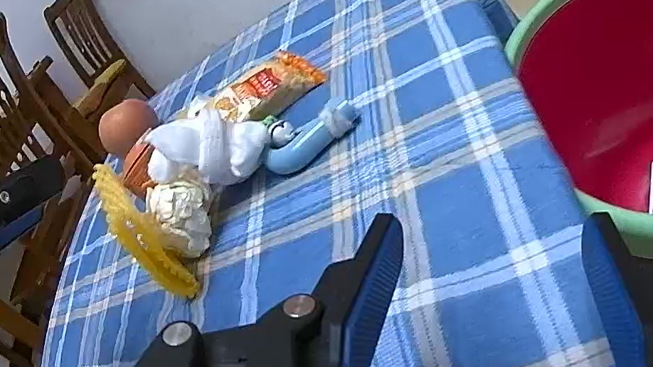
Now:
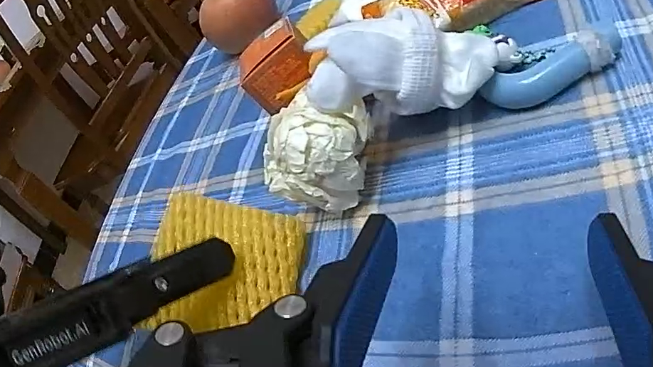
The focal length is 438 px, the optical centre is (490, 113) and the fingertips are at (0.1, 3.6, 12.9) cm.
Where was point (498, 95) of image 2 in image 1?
[271, 165]
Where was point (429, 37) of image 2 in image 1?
[215, 126]
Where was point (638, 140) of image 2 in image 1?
[358, 183]
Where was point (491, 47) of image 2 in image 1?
[262, 130]
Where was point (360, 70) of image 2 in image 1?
[171, 150]
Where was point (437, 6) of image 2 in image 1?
[239, 105]
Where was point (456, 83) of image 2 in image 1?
[237, 158]
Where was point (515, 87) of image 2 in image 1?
[280, 158]
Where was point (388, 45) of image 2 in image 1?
[189, 133]
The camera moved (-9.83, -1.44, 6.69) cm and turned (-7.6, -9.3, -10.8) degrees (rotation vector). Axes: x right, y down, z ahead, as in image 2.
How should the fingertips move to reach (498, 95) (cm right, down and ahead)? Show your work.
In image 1: (271, 165)
Lens distortion: too large to triangulate
Depth ≈ 20.1 cm
Right of the camera = (x - centre x) · depth / focal length = (498 - 490) · 20.1 / 438 = 0.4 cm
Down from the camera = (y - centre y) · depth / focal length = (95 - 113) · 20.1 / 438 = -0.8 cm
From the fingertips = (right, down, depth) - fingertips = (0.4, -0.8, 20.1) - (0.1, 3.6, 12.9) = (0.3, -4.4, 7.2) cm
Between the fingers? no
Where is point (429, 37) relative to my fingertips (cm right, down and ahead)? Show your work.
In image 1: (215, 126)
Lens distortion: too large to triangulate
Depth ≈ 18.6 cm
Right of the camera = (x - centre x) · depth / focal length = (429 - 490) · 18.6 / 438 = -2.6 cm
Down from the camera = (y - centre y) · depth / focal length = (37 - 113) · 18.6 / 438 = -3.2 cm
From the fingertips = (right, down, depth) - fingertips = (-2.6, -3.2, 18.6) - (0.1, 3.6, 12.9) = (-2.7, -6.8, 5.7) cm
Between the fingers? no
